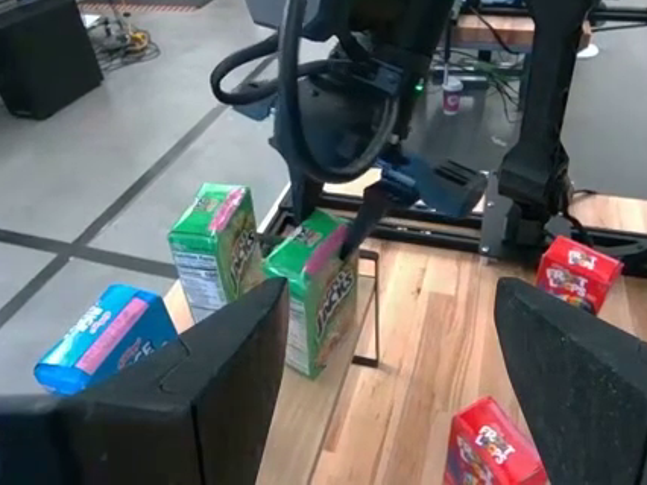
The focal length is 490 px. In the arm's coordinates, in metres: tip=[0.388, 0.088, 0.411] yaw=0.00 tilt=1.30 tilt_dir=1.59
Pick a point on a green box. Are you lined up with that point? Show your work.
Green box: at (306, 262)
Going straight down, the gripper lands: below the picture
Gap right in the picture ~ -0.053 m
Gap up in the picture ~ 0.177 m
Picture right, in the arm's axes = (cos(yaw), sin(yaw)) = (cos(0.00), sin(0.00)) = (1.000, 0.000)
Picture up, in the arm's axes = (-sin(yaw), cos(yaw)) = (0.000, 1.000)
Move = gap right * picture right + gap up * picture up = -0.053 * (1.000, 0.000) + 0.177 * (0.000, 1.000) = (-0.053, 0.177) m
Goal = tip + move = (0.388, 0.088) + (-0.053, 0.177) = (0.335, 0.265) m
Length of the move = sqrt((-0.053)**2 + 0.177**2) = 0.185 m
Lined up (within 0.02 m)? 0.185 >= 0.02, so no
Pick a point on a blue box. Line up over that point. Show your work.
Blue box: at (123, 330)
Going straight down, the gripper lands: below the picture
Gap right in the picture ~ -0.161 m
Gap up in the picture ~ 0.124 m
Picture right, in the arm's axes = (cos(yaw), sin(yaw)) = (cos(0.00), sin(0.00)) = (1.000, 0.000)
Picture up, in the arm's axes = (-sin(yaw), cos(yaw)) = (0.000, 1.000)
Move = gap right * picture right + gap up * picture up = -0.161 * (1.000, 0.000) + 0.124 * (0.000, 1.000) = (-0.161, 0.124) m
Goal = tip + move = (0.388, 0.088) + (-0.161, 0.124) = (0.227, 0.212) m
Length of the move = sqrt((-0.161)**2 + 0.124**2) = 0.203 m
Already lined up (within 0.02 m)? 0.203 >= 0.02, so no
